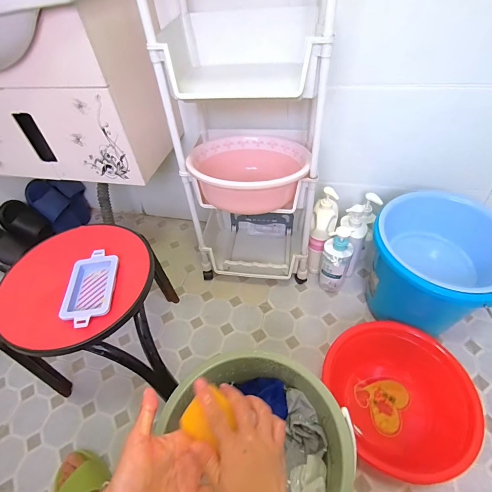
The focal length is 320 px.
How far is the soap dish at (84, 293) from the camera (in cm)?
57.6
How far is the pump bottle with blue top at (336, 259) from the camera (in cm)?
95.4
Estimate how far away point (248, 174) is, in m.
0.815
